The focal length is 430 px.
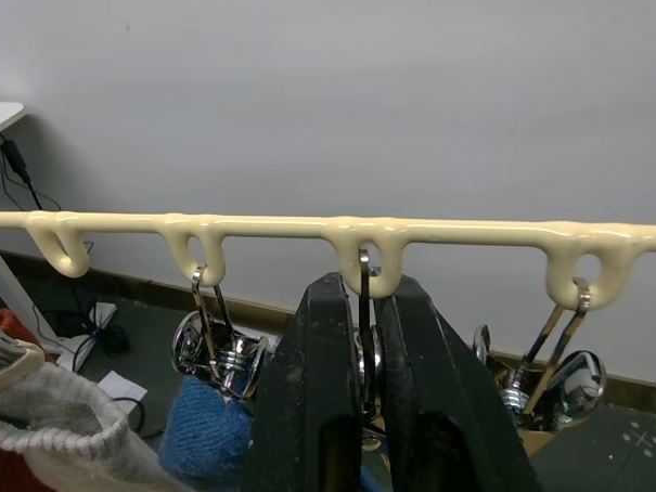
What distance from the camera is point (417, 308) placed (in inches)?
3.15

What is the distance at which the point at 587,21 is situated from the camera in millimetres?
493

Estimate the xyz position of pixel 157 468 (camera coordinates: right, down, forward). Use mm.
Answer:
(-75, 98, 185)

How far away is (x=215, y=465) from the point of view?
12.4cm

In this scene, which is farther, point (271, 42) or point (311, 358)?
point (271, 42)

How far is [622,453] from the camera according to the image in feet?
2.759

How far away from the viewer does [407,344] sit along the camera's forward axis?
0.234 ft

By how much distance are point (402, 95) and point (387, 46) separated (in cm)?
7.1

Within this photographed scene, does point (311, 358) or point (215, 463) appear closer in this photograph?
point (311, 358)

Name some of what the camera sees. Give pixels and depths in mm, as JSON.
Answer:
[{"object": "silver clip", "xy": [365, 267], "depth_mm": 79}]

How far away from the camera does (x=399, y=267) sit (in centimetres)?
7.9

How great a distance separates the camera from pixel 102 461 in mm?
150

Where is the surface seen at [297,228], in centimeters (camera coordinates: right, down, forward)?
(-0.6, -0.4, 8.6)

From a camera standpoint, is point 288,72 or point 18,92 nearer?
point 288,72

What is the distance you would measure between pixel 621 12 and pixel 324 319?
59.7 cm

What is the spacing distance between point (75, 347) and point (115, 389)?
207mm

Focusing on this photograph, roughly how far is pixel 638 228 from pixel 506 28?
535 millimetres

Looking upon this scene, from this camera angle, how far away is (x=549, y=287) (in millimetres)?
82
